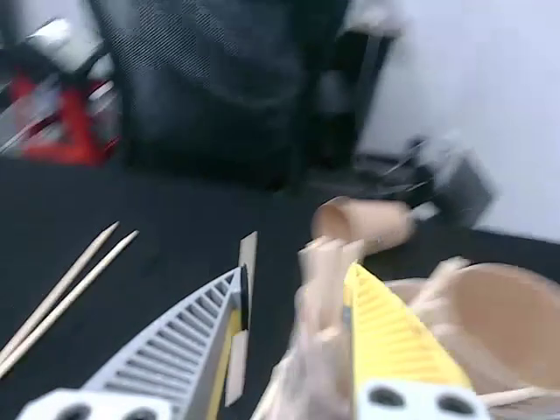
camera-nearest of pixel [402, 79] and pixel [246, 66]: pixel [246, 66]
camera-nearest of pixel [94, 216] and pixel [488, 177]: pixel [94, 216]
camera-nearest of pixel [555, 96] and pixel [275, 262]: pixel [275, 262]
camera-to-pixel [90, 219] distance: 45.9 centimetres
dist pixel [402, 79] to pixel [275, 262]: 127.3 centimetres
